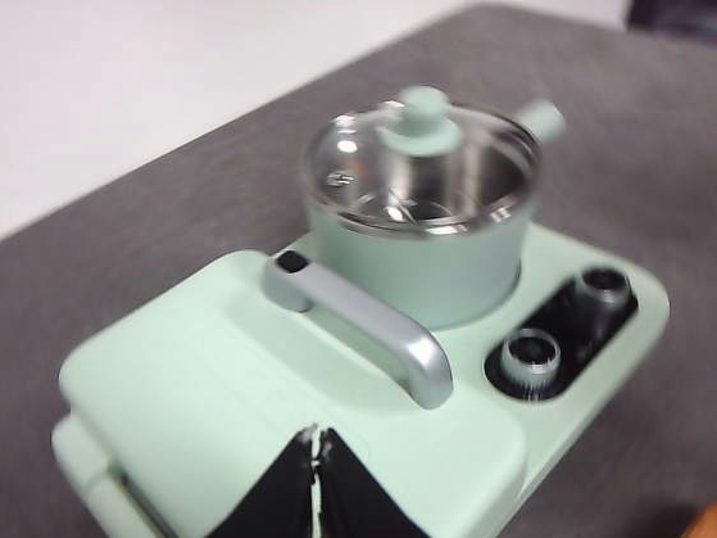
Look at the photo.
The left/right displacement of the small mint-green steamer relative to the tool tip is 6.2 cm to the right.
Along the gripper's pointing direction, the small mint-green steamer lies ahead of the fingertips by 23.3 cm.
